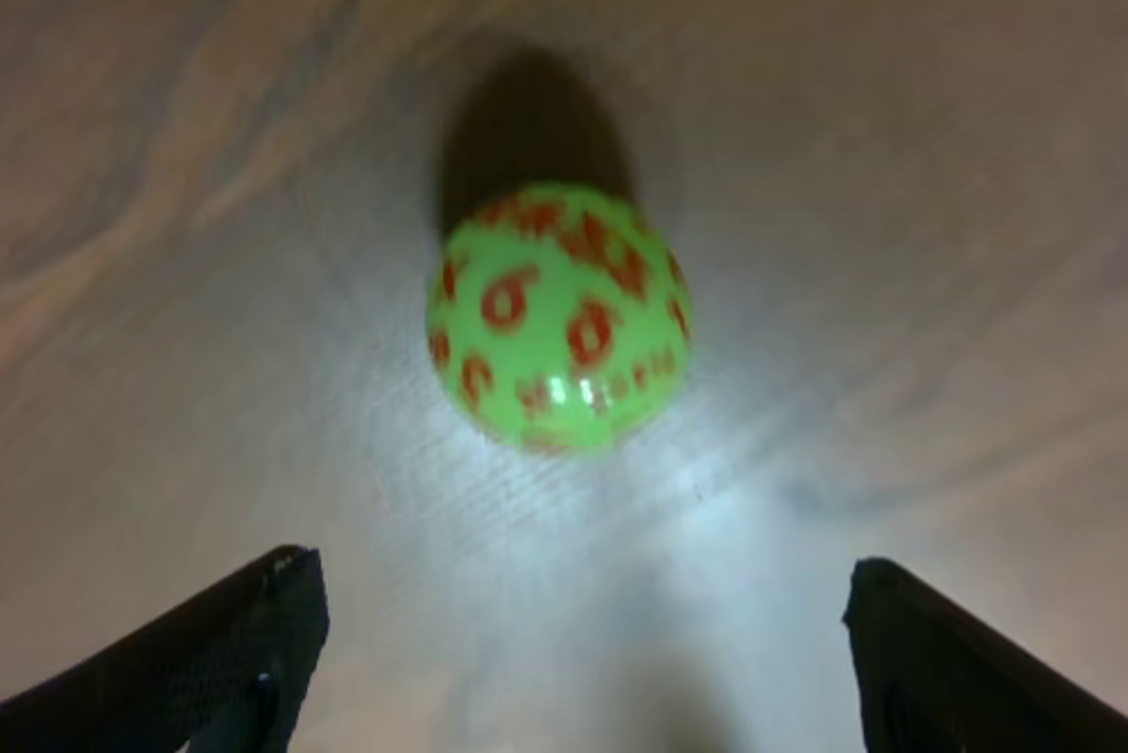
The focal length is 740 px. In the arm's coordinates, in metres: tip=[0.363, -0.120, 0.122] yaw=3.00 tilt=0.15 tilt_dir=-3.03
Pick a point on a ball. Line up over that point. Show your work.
Ball: at (559, 310)
Where the gripper would land: (536, 386)
Error right in the image: about 0.006 m
Error up in the image: about 0.016 m
Image right, in the arm's axes = (cos(yaw), sin(yaw)) = (cos(3.00), sin(3.00)) = (-0.990, 0.141)
Image up, in the arm's axes = (-sin(yaw), cos(yaw)) = (-0.141, -0.990)
Move = error right * image right + error up * image up = 0.006 * (-0.990, 0.141) + 0.016 * (-0.141, -0.990) = (-0.008, -0.015) m
New position = tip + move = (0.363, -0.120) + (-0.008, -0.015) = (0.355, -0.135) m
Distance to move = sqrt((-0.008)^2 + (-0.015)^2) = 0.017 m
Already lined up (within 0.02 m)? 0.017 < 0.02, so yes
